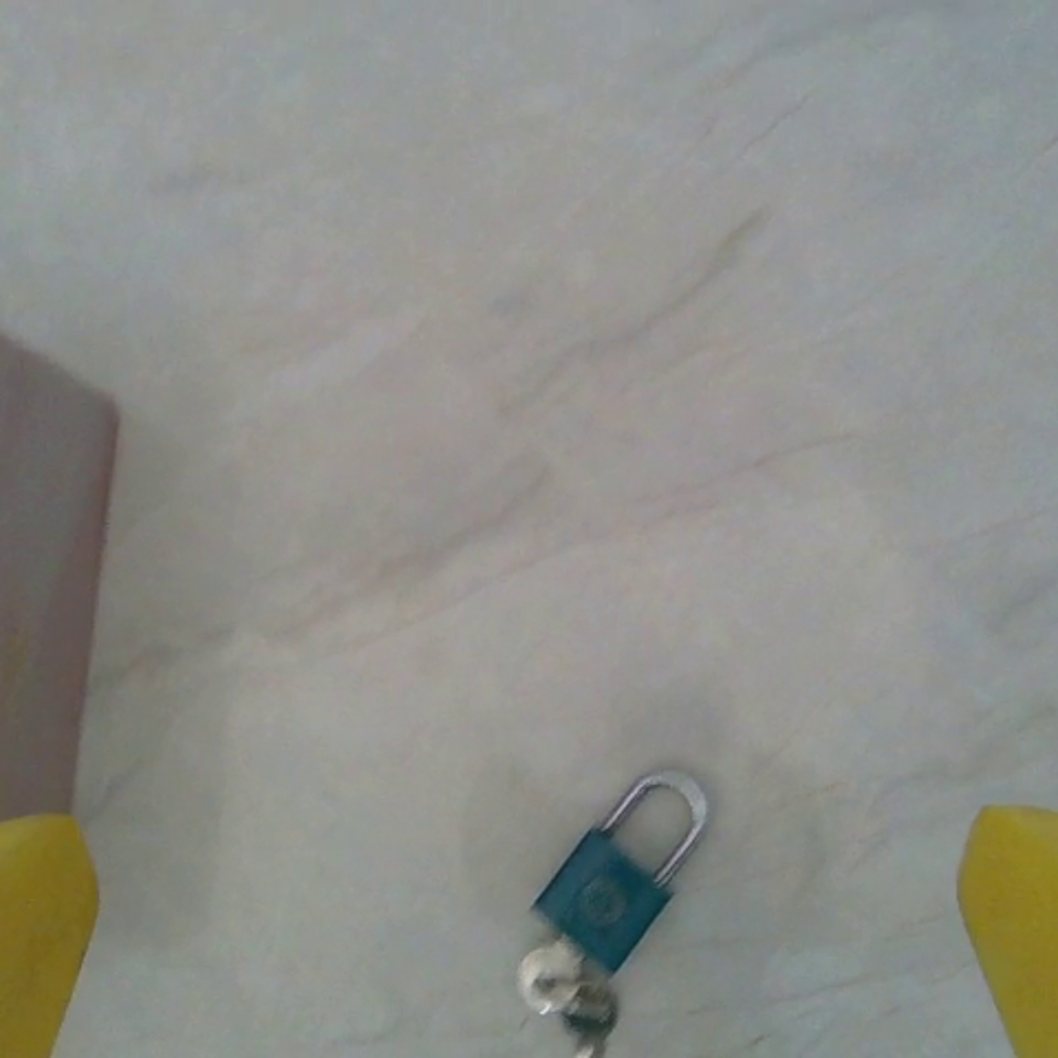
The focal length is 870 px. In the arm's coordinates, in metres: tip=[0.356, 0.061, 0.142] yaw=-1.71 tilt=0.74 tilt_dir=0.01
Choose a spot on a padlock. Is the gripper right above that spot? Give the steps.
Padlock: pixel (600, 902)
Spot straight below the gripper: (596, 806)
Gap right in the image ≈ 0.001 m
Gap up in the image ≈ -0.022 m
Image right, in the arm's axes = (cos(yaw), sin(yaw)) = (cos(-1.71), sin(-1.71)) = (-0.139, -0.990)
Image up, in the arm's axes = (-sin(yaw), cos(yaw)) = (0.990, -0.139)
Move = gap right * image right + gap up * image up = 0.001 * (-0.139, -0.990) + (-0.022) * (0.990, -0.139) = (-0.022, 0.002) m
New position = tip + move = (0.356, 0.061) + (-0.022, 0.002) = (0.334, 0.063) m
Length of the move = sqrt((-0.022)^2 + 0.002^2) = 0.022 m
Lined up (within 0.02 m)? 0.022 >= 0.02, so no
